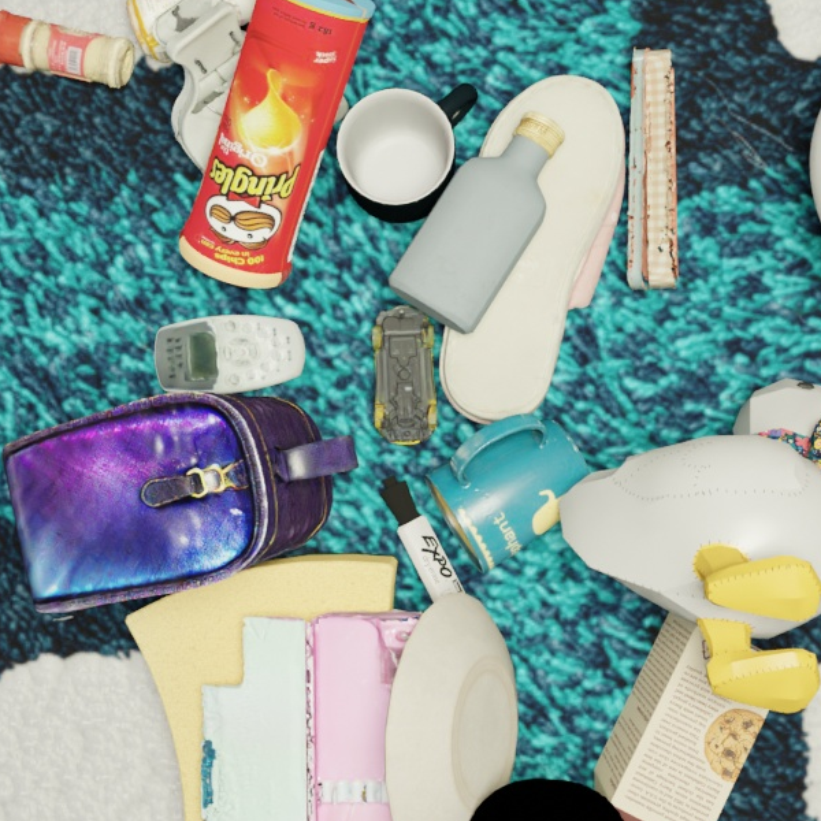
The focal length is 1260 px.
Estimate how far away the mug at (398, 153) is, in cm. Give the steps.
Edge pixels: (471, 84), (361, 207)
True size ≈ 12.3 cm
Apparent size = √((471 − 361)² + (207 − 84)²) = 165 px
Distance = focal length × true size ÷ apparent size = 1260 × 12.3 ÷ 165 = 93.9 cm
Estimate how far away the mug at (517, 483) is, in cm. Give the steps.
Edge pixels: (449, 526), (570, 439)
True size ≈ 10.8 cm
Apparent size = √((570 − 449)² + (526 − 439)²) = 149 px
Distance = focal length × true size ÷ apparent size = 1260 × 10.8 ÷ 149 = 91.3 cm
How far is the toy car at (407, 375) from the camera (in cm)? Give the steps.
Edge pixels: (403, 305), (405, 445)
True size ≈ 10.7 cm
Apparent size = √((405 − 403)² + (445 − 305)²) = 140 px
Distance = focal length × true size ÷ apparent size = 1260 × 10.7 ÷ 140 = 96.3 cm
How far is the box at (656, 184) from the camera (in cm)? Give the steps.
Edge pixels: (652, 49), (651, 289)
True size ≈ 18.2 cm
Apparent size = √((652 − 651)² + (289 − 49)²) = 240 px
Distance = focal length × true size ÷ apparent size = 1260 × 18.2 ÷ 240 = 95.5 cm
